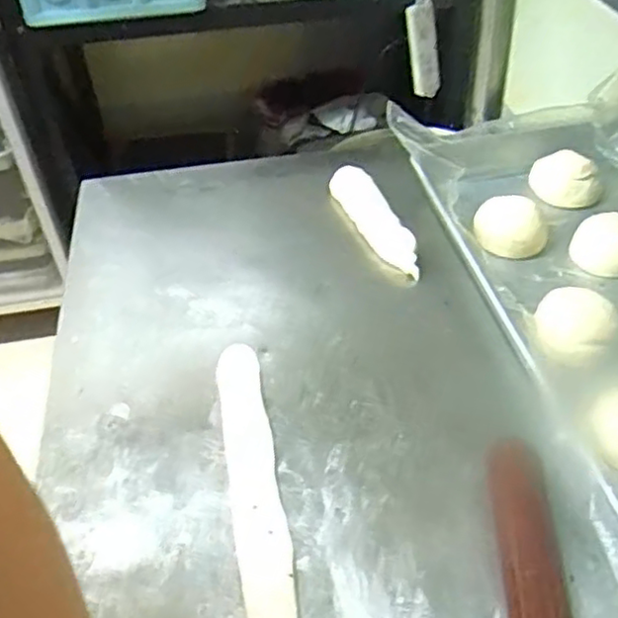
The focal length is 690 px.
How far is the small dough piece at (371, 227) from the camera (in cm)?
76.1
